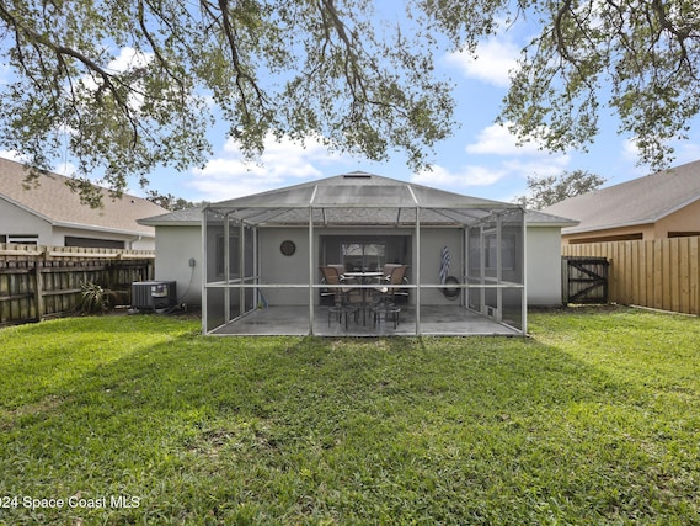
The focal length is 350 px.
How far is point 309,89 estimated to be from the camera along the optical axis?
8321 mm

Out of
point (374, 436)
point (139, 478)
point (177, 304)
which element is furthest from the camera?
point (177, 304)

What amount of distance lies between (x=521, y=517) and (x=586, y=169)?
39988 mm

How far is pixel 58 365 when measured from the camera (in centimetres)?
476

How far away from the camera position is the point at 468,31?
6.68 meters

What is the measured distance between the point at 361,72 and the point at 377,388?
701cm

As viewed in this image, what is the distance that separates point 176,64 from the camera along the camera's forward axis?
299 inches

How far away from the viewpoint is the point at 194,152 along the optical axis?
28.3 ft

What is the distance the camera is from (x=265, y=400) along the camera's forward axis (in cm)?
354

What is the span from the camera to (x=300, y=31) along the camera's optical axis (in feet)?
24.5

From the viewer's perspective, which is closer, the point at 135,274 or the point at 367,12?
the point at 367,12

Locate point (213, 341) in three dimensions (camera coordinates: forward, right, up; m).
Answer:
(5.92, -2.22, -1.29)

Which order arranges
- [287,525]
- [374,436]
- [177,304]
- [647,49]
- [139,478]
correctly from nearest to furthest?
[287,525] → [139,478] → [374,436] → [647,49] → [177,304]

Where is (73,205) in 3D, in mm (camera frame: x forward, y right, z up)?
(13294, -9938, 2086)

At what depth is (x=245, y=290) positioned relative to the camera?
340 inches

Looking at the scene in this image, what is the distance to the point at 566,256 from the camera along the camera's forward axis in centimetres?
1020

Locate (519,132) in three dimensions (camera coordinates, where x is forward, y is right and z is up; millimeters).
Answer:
(7698, 3785, 2896)

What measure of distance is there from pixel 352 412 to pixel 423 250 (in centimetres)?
741

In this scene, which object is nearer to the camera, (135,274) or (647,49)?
(647,49)

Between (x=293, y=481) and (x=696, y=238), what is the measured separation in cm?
941

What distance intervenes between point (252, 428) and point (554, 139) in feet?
26.1

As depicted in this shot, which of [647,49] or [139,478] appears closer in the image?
[139,478]

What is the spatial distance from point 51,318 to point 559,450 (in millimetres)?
9986
